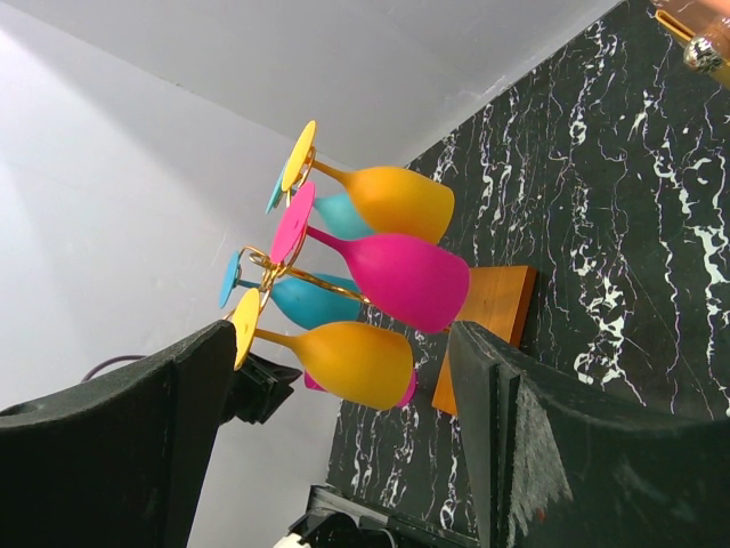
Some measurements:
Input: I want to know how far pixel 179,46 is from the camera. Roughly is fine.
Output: 854 millimeters
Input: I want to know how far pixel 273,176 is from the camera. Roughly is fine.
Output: 1016 millimeters
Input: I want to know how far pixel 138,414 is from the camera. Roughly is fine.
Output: 81 millimeters
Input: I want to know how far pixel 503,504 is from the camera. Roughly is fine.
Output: 96 millimeters
